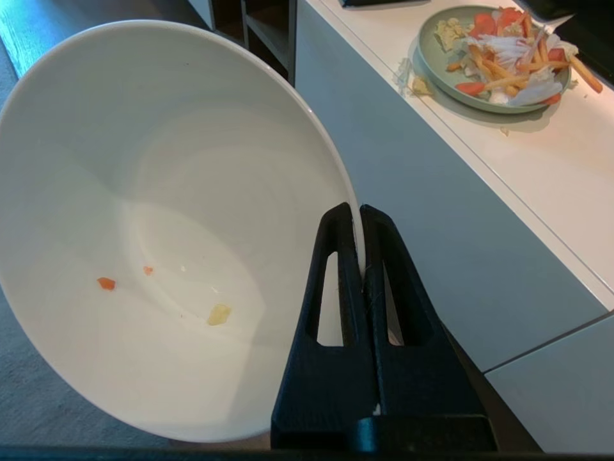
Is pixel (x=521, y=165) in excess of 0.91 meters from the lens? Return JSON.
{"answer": false}
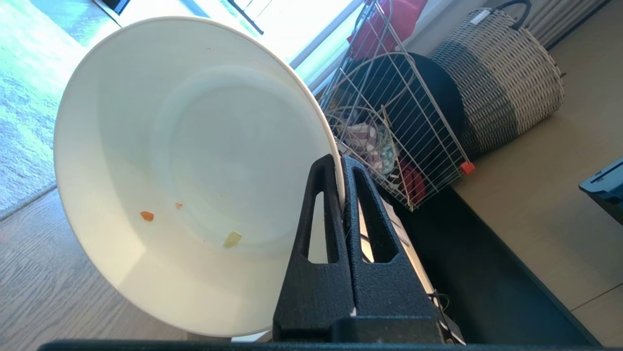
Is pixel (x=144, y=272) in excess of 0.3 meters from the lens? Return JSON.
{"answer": false}
